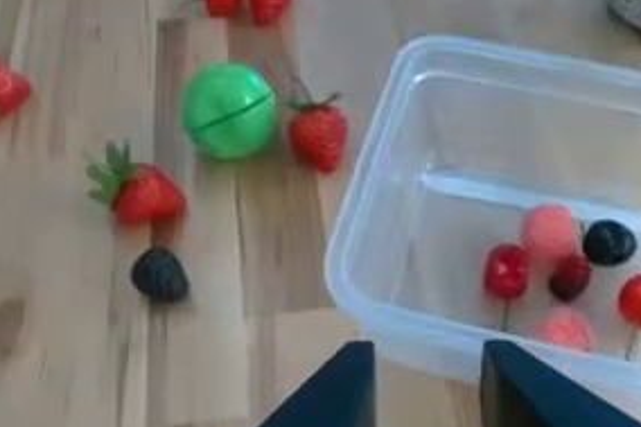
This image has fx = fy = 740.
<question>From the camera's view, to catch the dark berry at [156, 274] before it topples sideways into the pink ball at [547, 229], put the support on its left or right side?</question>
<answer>right</answer>
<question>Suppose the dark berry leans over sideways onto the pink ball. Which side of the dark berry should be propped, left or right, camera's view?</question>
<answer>right</answer>
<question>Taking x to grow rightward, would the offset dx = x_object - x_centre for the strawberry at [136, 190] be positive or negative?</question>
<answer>negative</answer>
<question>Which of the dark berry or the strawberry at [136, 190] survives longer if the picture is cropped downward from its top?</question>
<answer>the dark berry</answer>
